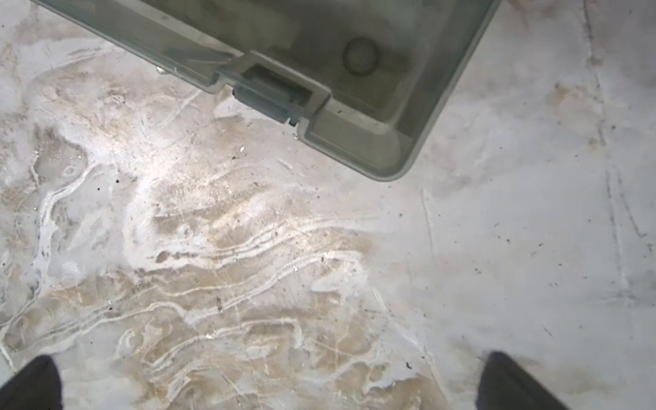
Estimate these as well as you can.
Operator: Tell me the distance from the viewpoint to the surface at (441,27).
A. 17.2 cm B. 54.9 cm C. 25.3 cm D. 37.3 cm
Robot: A.
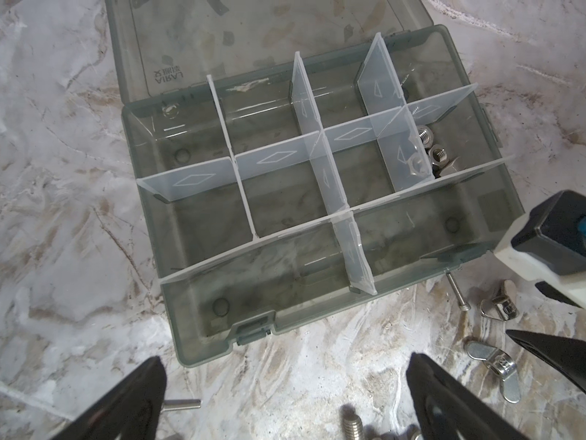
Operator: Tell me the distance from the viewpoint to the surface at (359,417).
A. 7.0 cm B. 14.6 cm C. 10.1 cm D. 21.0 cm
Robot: D.
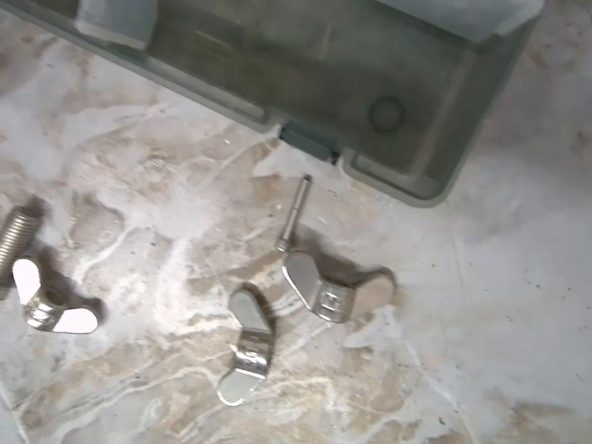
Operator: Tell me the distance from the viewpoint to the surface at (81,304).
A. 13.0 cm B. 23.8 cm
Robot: B.
